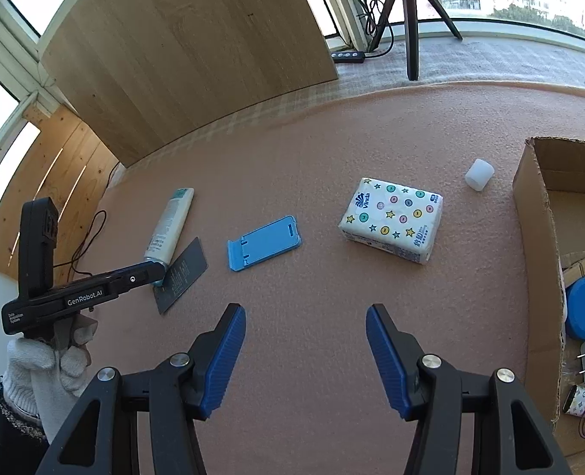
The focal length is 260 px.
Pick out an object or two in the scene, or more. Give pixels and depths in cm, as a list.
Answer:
- small white cap (479, 175): 18.8 cm

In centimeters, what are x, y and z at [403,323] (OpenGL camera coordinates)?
(8.3, -6.5, -17.8)

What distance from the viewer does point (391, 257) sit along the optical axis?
0.204 metres

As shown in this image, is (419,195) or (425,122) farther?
(425,122)

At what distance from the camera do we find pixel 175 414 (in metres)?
0.050

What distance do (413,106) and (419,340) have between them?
258mm

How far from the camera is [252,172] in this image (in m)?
0.324

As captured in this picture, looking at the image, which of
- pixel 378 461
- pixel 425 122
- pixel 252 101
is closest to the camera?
pixel 378 461

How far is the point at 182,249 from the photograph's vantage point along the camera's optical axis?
31.9 cm

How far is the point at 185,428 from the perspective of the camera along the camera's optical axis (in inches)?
1.84

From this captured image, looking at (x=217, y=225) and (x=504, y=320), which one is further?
(x=217, y=225)

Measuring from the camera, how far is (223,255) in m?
0.283

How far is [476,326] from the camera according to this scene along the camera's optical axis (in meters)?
0.151

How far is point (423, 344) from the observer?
0.539ft

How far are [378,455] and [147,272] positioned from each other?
27.4 cm

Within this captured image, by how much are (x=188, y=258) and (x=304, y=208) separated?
0.155 m

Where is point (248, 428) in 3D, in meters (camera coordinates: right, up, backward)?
(-0.041, -0.168, -0.186)

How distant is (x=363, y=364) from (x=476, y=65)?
426 millimetres
